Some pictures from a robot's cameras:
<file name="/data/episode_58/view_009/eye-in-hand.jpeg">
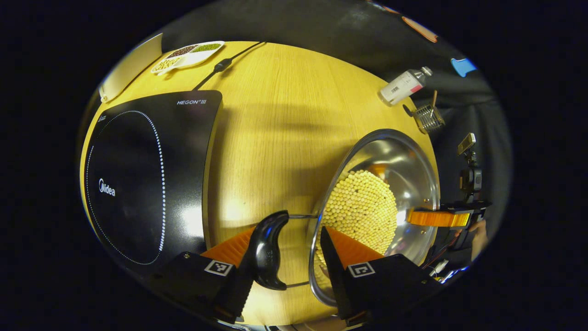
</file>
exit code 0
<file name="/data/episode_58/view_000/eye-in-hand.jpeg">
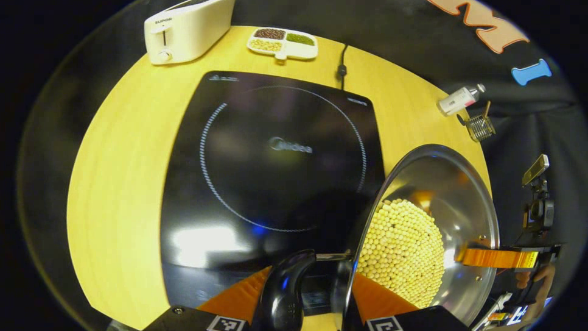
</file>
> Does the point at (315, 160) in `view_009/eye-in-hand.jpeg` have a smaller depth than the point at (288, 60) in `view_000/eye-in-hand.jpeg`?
Yep
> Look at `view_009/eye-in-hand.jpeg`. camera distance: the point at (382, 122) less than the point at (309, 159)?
Nope
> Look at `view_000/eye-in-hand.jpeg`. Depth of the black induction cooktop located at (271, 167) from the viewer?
~207mm
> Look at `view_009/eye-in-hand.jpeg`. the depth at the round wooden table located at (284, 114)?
~192mm
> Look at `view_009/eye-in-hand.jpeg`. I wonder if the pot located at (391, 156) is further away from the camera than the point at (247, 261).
Yep
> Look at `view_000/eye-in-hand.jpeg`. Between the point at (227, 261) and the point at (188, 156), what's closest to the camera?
The point at (227, 261)
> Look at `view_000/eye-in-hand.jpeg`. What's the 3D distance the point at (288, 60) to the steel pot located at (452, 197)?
~396mm
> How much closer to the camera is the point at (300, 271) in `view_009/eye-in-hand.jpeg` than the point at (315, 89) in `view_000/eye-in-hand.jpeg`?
123mm
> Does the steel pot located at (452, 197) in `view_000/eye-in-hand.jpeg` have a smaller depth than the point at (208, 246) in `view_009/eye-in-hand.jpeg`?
Nope
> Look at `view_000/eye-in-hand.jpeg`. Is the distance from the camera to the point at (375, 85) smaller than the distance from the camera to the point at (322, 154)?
Nope
